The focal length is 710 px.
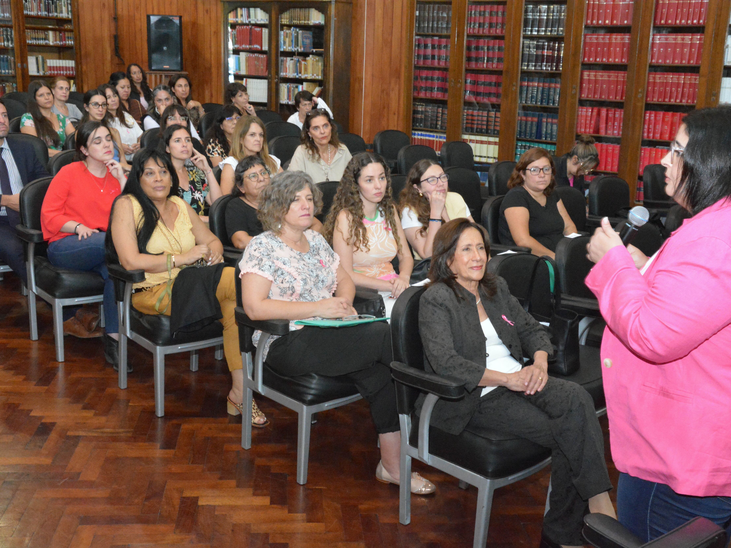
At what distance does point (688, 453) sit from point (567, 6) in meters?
6.70

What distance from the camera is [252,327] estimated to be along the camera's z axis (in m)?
2.79

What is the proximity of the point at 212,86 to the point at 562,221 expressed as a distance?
24.2 ft

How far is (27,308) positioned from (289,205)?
2.68 meters

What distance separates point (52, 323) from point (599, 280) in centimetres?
393

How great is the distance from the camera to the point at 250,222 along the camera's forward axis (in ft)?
12.9

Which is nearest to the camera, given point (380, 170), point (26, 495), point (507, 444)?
point (507, 444)

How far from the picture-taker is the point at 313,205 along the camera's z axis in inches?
122

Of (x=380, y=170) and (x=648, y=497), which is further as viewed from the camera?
(x=380, y=170)

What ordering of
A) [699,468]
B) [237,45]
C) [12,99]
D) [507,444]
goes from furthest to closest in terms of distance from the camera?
[237,45] → [12,99] → [507,444] → [699,468]

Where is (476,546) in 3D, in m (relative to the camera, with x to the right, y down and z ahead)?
(0.35, 0.87, 2.27)

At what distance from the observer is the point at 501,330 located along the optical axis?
252 cm

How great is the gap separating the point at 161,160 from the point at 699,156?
9.07ft

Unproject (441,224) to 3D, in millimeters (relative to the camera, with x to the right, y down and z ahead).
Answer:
(411, -266, 3821)

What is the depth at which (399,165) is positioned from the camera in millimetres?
5996

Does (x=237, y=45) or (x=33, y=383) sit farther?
(x=237, y=45)

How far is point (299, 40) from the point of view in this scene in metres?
9.18

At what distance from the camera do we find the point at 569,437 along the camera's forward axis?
7.36ft

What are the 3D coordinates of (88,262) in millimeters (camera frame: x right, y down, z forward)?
(-1483, -62, 3841)

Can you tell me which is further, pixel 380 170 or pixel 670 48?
pixel 670 48

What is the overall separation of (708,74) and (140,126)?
227 inches

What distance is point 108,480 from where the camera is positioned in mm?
2746

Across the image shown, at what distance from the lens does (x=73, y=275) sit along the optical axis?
3819 millimetres
